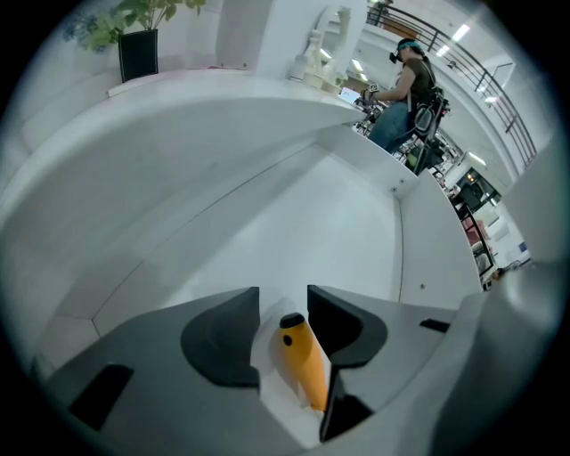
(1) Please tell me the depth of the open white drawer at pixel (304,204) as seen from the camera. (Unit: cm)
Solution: Roughly 20 centimetres from the viewpoint.
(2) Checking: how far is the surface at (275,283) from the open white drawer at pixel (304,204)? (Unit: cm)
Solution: roughly 12 centimetres
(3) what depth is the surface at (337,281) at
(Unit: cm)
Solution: Close to 14 centimetres.
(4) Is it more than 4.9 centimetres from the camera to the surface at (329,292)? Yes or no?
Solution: yes
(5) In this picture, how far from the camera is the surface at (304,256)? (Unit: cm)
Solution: 15 centimetres or so.
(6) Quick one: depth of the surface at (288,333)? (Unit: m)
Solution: Approximately 0.09 metres.
